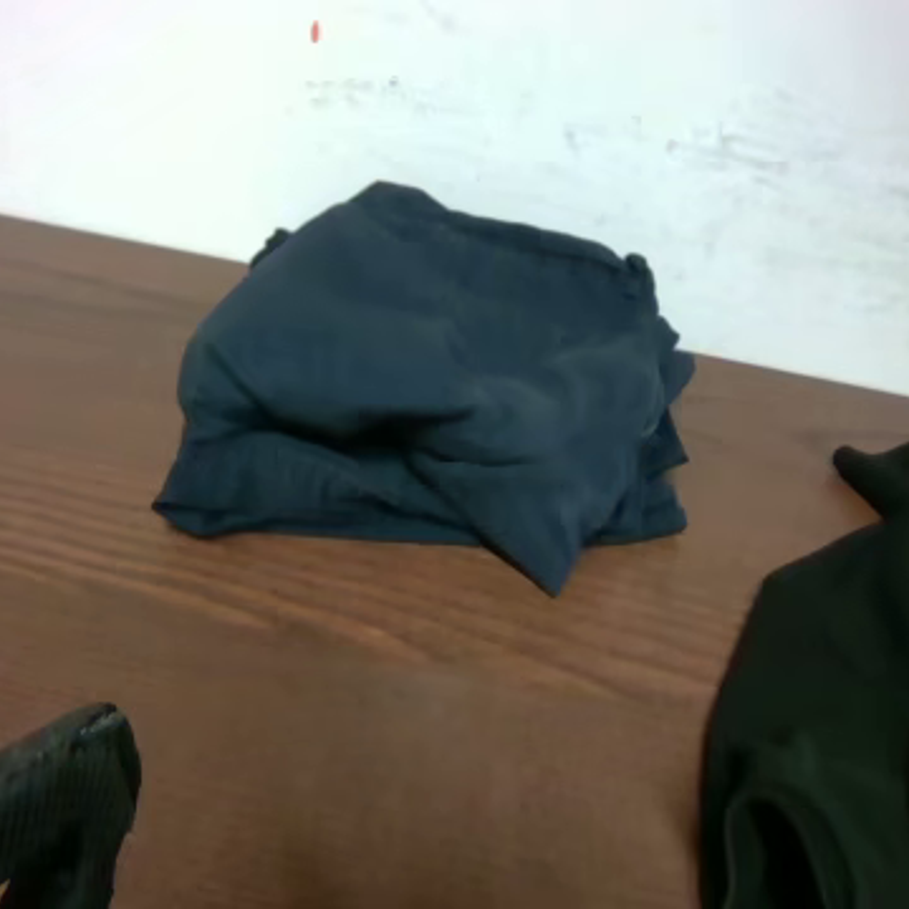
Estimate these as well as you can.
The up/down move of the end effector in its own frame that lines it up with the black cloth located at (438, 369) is 0.048 m down.
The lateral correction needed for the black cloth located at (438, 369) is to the left.
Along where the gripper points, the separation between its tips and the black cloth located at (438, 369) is 0.256 m.
